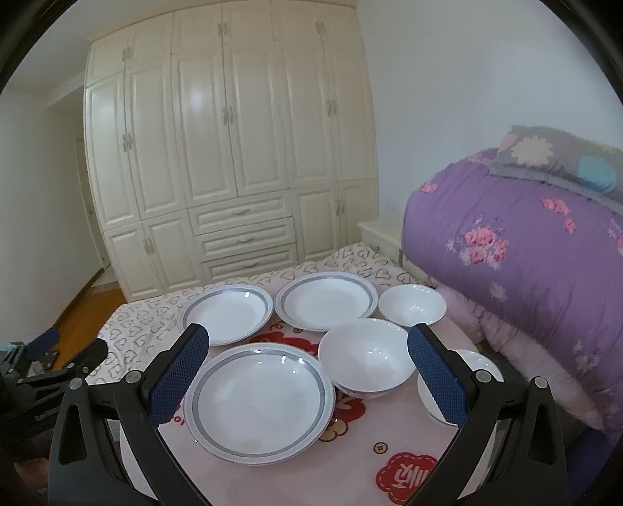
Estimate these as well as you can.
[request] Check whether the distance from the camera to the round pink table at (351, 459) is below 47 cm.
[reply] Yes
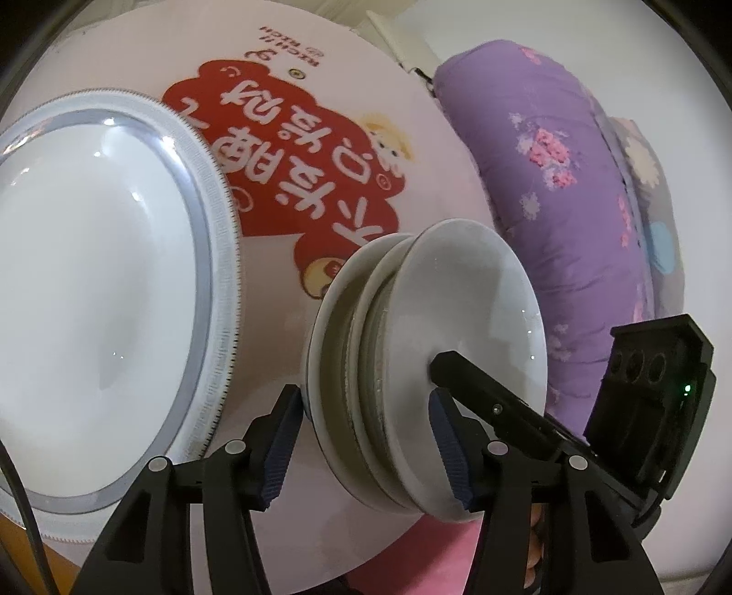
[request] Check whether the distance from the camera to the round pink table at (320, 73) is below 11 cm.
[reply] No
